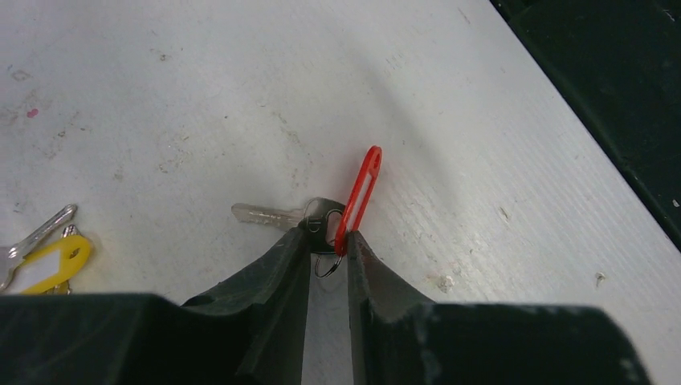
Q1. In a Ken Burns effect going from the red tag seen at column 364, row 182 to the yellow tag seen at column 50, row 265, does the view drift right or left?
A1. left

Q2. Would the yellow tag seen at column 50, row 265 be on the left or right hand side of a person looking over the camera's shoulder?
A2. left

